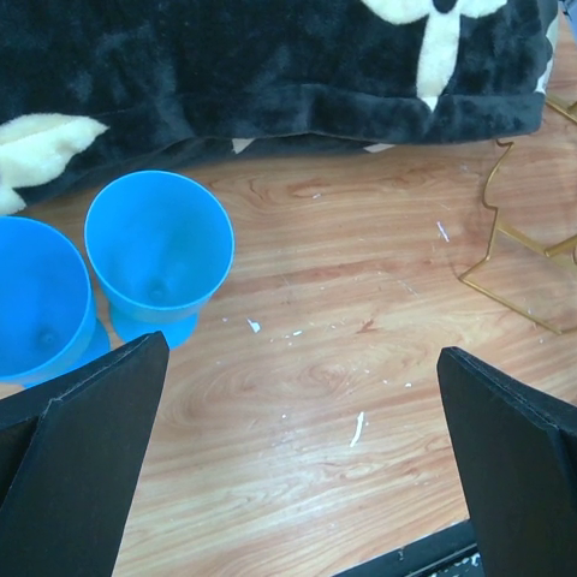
[INFO] end effector to the pillow at (x=37, y=95) axial: 18.2 cm
[INFO] hand lateral shift for the pillow at (x=37, y=95): 16.1 cm to the left
